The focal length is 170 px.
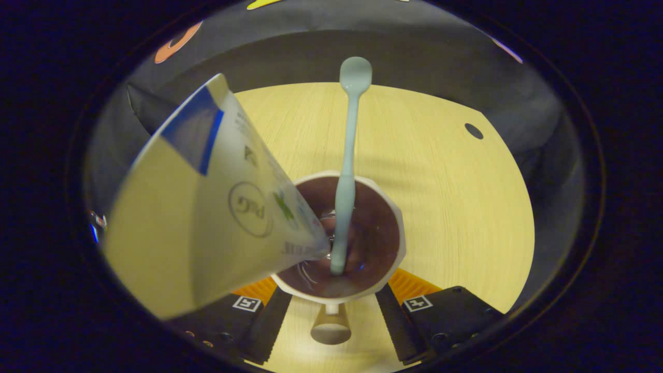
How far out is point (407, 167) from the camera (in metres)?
0.212

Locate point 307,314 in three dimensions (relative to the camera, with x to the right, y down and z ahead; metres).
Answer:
(-0.028, 0.154, 0.133)

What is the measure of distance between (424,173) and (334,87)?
285 millimetres

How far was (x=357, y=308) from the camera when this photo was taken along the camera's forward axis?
0.447 ft

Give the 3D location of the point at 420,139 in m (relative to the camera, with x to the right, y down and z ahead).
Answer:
(0.144, -0.097, 0.236)

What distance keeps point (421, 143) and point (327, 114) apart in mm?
170

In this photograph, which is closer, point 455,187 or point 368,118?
point 455,187

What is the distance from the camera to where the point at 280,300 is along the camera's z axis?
0.242 ft

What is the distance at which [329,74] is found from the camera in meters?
0.292

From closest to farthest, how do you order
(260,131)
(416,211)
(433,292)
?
1. (433,292)
2. (416,211)
3. (260,131)

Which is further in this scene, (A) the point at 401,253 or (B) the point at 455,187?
(B) the point at 455,187

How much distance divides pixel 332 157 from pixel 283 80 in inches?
11.87

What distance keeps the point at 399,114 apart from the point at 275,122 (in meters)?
0.229

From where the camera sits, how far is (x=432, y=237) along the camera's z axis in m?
0.169

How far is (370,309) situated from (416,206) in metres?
0.150

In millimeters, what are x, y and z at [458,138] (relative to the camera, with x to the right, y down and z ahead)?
(249, -120, 244)

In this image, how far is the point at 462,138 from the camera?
0.801 feet

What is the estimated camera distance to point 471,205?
184 mm

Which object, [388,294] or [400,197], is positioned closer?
[388,294]

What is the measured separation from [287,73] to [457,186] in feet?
1.432

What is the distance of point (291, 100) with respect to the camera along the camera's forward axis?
286 millimetres

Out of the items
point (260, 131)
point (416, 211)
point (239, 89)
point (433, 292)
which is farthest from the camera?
point (239, 89)

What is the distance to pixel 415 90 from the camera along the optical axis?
0.985 ft
